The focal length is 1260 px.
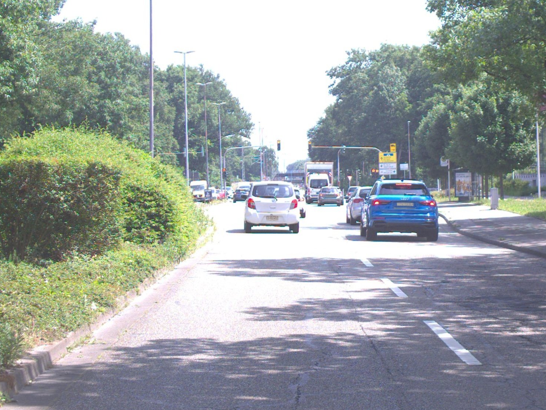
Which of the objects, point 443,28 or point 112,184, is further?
point 443,28

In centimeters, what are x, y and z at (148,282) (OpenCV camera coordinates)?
(-163, 100, 1657)

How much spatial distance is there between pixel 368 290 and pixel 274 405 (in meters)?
8.97

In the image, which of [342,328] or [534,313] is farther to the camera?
[534,313]

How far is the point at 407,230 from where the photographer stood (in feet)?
104

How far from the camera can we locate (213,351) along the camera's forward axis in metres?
11.1

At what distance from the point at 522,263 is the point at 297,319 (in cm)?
1057

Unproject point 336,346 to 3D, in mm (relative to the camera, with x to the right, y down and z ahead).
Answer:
(582, 1280, 11569)

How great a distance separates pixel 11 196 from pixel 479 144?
63.7m

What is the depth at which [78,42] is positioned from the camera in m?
71.7

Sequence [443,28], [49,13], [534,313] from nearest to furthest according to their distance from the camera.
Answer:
[534,313]
[443,28]
[49,13]

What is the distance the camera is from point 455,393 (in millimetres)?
9068

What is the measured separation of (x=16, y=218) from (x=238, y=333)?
6.27 m

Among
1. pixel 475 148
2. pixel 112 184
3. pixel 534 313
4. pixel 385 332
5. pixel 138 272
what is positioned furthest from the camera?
pixel 475 148

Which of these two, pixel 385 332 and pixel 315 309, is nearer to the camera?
pixel 385 332

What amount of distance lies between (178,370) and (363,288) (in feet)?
25.7

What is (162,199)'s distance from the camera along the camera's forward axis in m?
23.3

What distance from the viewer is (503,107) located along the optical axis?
7681 centimetres

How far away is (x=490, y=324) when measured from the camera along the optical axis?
13393 mm

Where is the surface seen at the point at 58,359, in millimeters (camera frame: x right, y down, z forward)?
(-1722, 1226, 10160)

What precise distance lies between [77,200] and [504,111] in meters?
61.3

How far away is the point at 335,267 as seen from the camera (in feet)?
71.4

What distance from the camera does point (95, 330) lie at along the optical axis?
12.0 meters
